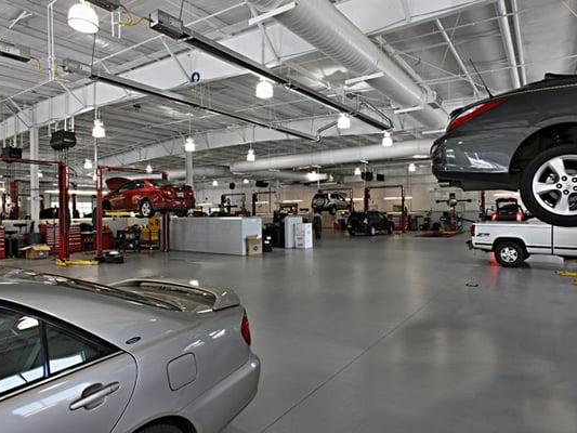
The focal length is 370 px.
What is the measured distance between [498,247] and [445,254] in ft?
8.28

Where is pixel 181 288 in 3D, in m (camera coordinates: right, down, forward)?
(-0.70, 0.47, 2.44)

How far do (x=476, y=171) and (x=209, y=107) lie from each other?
23.4ft

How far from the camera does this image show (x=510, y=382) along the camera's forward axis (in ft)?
9.28

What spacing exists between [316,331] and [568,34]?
712 centimetres

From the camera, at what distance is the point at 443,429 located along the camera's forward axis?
2.25m

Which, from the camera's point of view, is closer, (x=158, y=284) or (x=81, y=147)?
(x=158, y=284)

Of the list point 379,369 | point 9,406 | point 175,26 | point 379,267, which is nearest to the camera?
point 9,406

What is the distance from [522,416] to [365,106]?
9023 mm

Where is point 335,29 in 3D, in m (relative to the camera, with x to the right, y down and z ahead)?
(0.60, -2.39, 4.75)

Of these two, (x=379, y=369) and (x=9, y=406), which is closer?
(x=9, y=406)

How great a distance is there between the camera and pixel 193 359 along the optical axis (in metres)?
1.57

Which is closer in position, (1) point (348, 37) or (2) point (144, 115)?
(1) point (348, 37)

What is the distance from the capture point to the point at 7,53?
5.76 metres

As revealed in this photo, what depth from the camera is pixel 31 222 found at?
12.8m

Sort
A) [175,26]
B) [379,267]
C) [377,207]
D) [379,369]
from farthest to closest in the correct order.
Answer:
[377,207], [379,267], [175,26], [379,369]

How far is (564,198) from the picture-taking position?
2688 mm

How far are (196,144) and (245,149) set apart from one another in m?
3.53

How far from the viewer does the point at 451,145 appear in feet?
10.1

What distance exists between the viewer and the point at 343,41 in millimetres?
5010

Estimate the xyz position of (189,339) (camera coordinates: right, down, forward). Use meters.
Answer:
(-0.42, 0.52, 1.59)

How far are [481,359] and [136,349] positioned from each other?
305 centimetres

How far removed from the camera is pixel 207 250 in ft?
43.1
